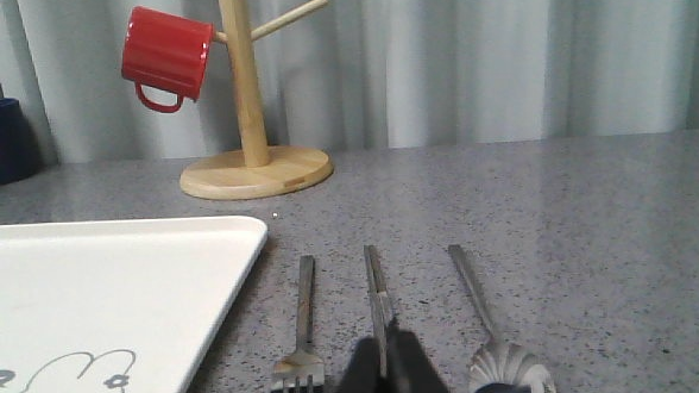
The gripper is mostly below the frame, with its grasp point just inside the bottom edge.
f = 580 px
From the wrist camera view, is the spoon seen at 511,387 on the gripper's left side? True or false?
false
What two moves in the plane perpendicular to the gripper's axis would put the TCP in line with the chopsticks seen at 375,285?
left 0.006 metres, down 0.094 metres
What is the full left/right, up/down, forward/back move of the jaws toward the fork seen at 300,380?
left 0.037 metres, down 0.084 metres, forward 0.115 metres
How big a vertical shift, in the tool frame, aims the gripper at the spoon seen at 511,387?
down 0.085 metres
